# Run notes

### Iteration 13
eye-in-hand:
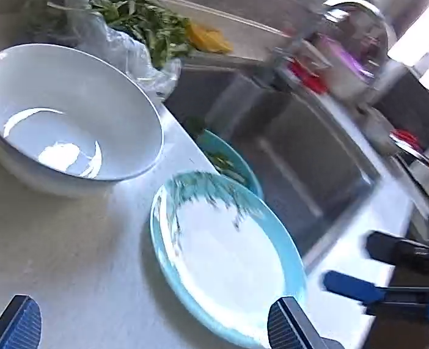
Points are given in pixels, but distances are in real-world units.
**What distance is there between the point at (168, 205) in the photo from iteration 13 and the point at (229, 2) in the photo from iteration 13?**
About 26.8 in


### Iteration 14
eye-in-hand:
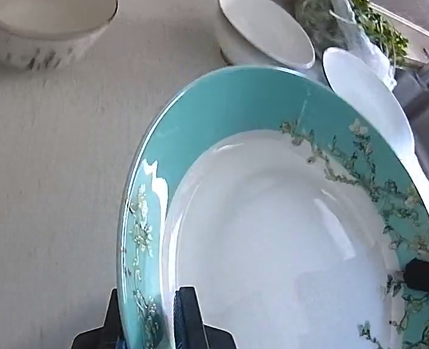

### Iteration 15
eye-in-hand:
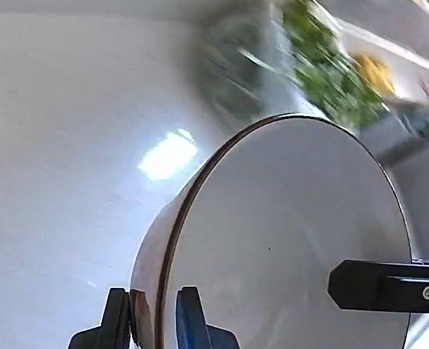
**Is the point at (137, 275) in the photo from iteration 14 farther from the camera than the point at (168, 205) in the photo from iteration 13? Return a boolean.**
False


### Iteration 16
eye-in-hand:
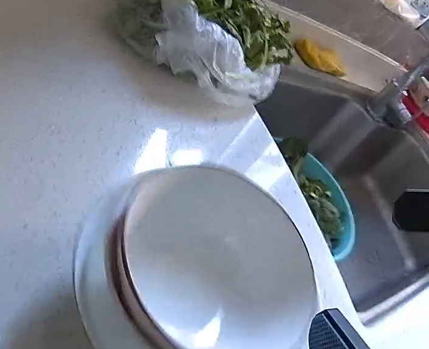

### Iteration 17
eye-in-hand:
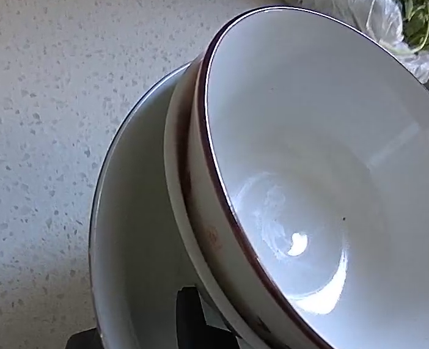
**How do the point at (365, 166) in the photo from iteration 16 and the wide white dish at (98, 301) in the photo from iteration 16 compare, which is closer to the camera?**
The wide white dish at (98, 301) in the photo from iteration 16

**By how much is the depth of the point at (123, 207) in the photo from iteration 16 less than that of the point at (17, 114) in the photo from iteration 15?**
3.7 in

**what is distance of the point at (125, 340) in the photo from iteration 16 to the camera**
About 6.7 in

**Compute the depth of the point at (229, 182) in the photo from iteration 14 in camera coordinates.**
About 6.6 in

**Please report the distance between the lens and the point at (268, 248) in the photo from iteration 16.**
About 9.4 in

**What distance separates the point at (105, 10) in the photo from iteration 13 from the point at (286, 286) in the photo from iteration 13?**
About 13.8 in

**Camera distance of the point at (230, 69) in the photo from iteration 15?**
About 15.9 in

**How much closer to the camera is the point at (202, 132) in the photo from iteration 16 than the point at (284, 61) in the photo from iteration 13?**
21.9 in

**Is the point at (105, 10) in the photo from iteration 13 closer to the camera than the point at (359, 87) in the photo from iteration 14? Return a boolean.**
True

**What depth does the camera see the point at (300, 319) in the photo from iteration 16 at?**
About 8.3 in

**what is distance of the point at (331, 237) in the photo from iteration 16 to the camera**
About 31.5 in

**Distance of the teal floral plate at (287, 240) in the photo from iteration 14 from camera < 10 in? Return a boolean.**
True

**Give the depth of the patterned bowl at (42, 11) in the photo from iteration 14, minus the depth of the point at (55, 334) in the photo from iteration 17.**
6.5 in

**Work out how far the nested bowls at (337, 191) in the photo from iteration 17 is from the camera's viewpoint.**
About 5.9 in

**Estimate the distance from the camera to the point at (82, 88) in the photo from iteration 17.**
About 8.9 in

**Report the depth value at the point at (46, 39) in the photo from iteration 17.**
About 9.3 in

